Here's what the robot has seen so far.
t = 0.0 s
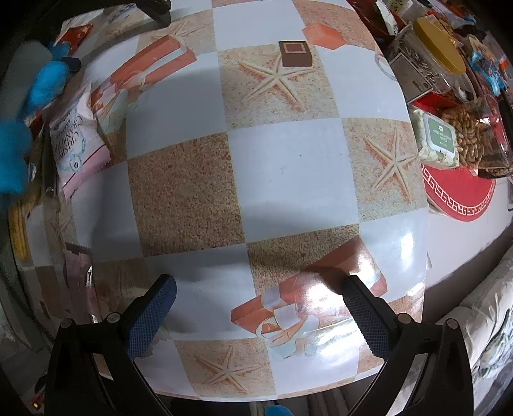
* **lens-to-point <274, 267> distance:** 4 inches
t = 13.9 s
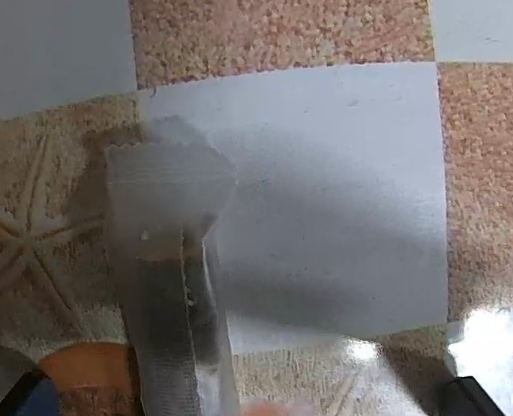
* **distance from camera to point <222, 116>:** 4 inches
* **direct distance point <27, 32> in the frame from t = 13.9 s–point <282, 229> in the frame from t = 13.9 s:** 3 inches
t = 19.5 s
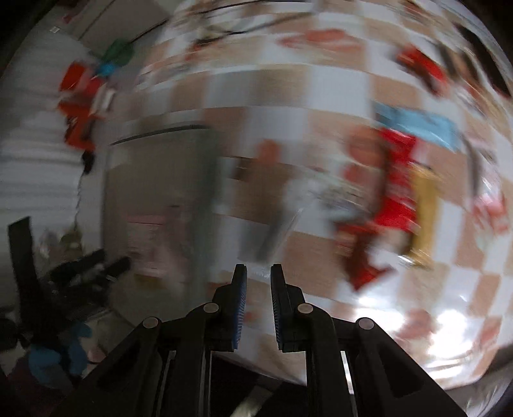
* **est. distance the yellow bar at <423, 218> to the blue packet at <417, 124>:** 4 inches
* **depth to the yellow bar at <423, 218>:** 5 inches
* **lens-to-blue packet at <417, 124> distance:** 5 inches
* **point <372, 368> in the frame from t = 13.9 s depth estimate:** 4 inches
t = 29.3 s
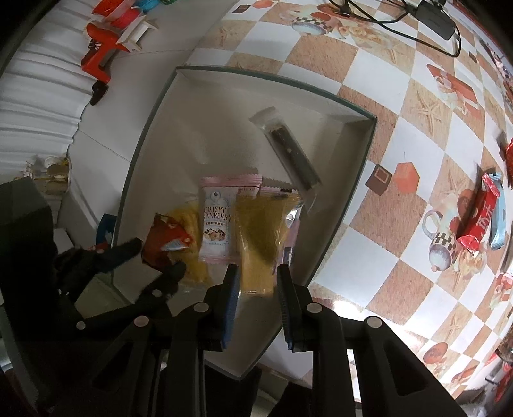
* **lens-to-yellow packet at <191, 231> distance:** 7 inches
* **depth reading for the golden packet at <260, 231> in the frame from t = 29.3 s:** 6 inches
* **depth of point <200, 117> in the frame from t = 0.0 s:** 4 inches
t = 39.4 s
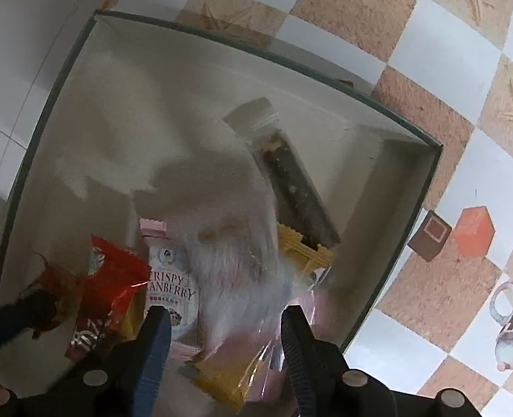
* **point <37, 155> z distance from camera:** 7 inches
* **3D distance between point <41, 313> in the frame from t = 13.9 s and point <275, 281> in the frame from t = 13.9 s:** 2 inches
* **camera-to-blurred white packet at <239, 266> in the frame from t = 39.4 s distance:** 6 inches
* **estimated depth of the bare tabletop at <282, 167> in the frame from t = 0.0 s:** 4 inches
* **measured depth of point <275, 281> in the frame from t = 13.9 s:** 4 inches
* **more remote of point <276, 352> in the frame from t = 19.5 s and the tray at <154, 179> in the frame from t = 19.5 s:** the tray at <154, 179> in the frame from t = 19.5 s
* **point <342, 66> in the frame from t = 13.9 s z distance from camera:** 4 inches
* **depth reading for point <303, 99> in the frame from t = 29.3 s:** 6 inches
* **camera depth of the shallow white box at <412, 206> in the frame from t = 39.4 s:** 6 inches
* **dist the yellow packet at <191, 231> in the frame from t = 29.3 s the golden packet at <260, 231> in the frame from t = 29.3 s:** 3 inches
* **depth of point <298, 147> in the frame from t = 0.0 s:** 4 inches
